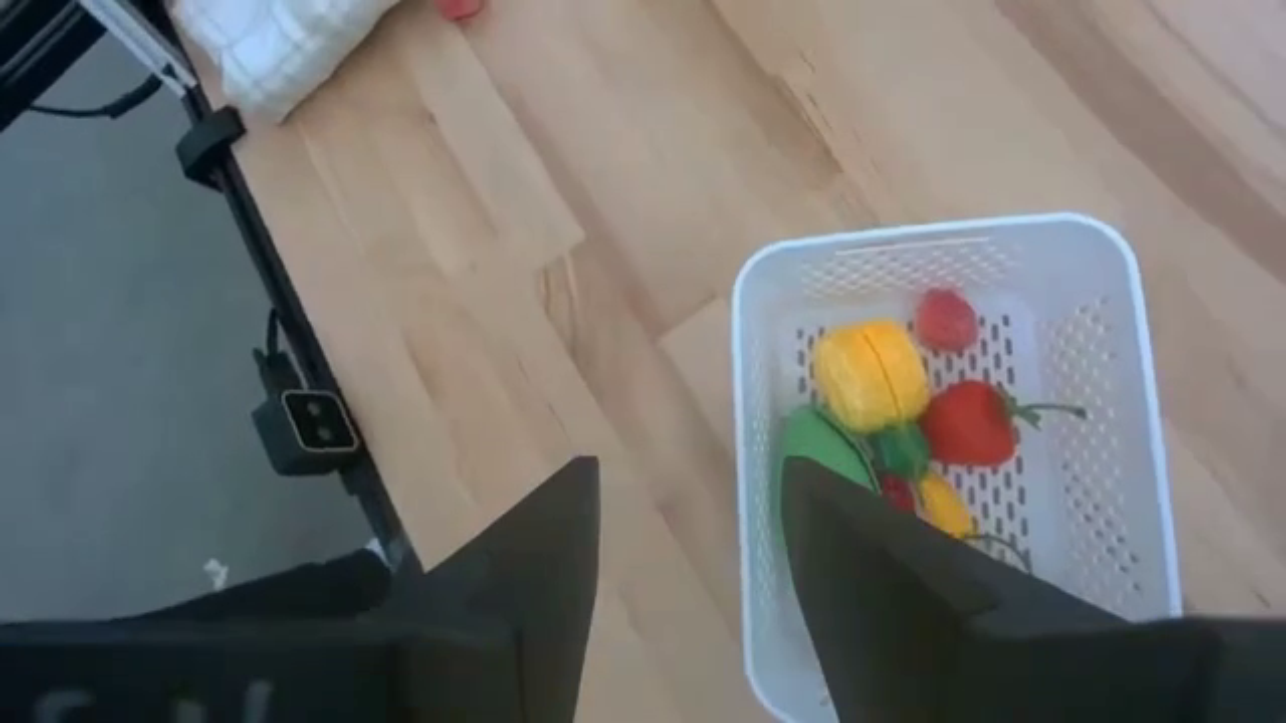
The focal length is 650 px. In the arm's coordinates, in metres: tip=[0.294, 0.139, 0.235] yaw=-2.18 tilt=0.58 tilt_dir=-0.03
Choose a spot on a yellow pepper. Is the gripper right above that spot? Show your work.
Yellow pepper: pixel (869, 368)
Spot straight below the gripper: (816, 455)
Error right in the image ≈ 0.028 m
Error up in the image ≈ 0.040 m
Image right, in the arm's axes = (cos(yaw), sin(yaw)) = (cos(-2.18), sin(-2.18)) = (-0.572, -0.820)
Image up, in the arm's axes = (-sin(yaw), cos(yaw)) = (0.820, -0.572)
Move = error right × image right + error up × image up = 0.028 × (-0.572, -0.820) + 0.040 × (0.820, -0.572) = (0.017, -0.046) m
New position = tip + move = (0.294, 0.139) + (0.017, -0.046) = (0.311, 0.093) m
Length of the move = √(0.017² + (-0.046)²) = 0.049 m
Lined up (within 0.02 m)? 0.049 ≥ 0.02, so no
